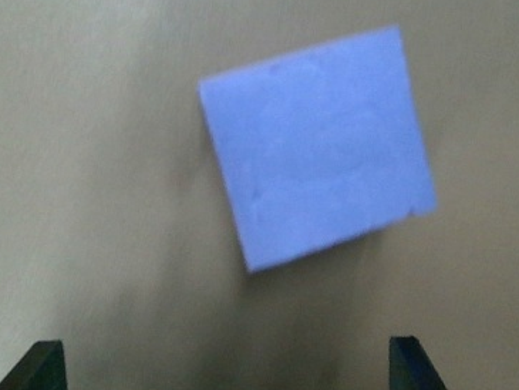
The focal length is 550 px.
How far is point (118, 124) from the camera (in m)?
0.21
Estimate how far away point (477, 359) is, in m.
0.24
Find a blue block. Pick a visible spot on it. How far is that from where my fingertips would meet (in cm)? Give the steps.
Where the fingertips would meet: at (230, 346), depth: about 16.4 cm
Blue block: at (314, 133), depth: about 16.5 cm
Ahead = object depth - fingertip depth = 16.5 - 16.4 = 0.1 cm
Right of the fingertips: about 2.5 cm
Down from the fingertips: about -6.4 cm
Total distance = sqrt(ahead^2 + right^2 + down^2) = sqrt(0.1^2 + 2.5^2 + (-6.4)^2) = 6.9 cm
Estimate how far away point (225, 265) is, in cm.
22.6
